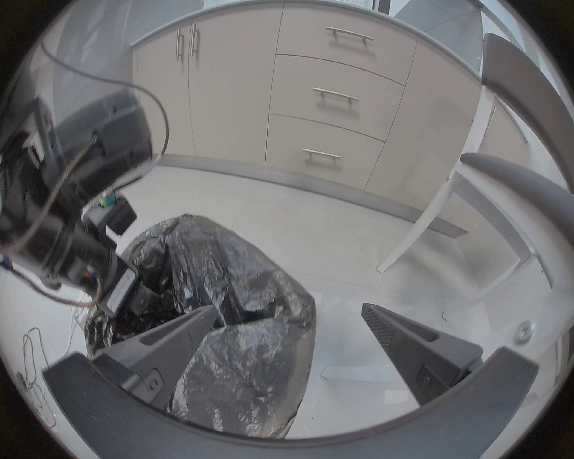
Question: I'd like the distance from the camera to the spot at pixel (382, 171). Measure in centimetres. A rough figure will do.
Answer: 55 centimetres, roughly.

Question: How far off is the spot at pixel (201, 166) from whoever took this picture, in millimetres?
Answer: Roughly 770 millimetres.

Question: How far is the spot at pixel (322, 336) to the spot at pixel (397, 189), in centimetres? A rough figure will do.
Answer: Just about 65 centimetres.

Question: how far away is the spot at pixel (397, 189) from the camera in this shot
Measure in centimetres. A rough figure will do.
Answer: 58 centimetres.

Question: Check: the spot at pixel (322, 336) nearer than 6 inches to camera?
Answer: no

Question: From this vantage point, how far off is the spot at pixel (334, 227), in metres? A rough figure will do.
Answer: Close to 0.61 metres.

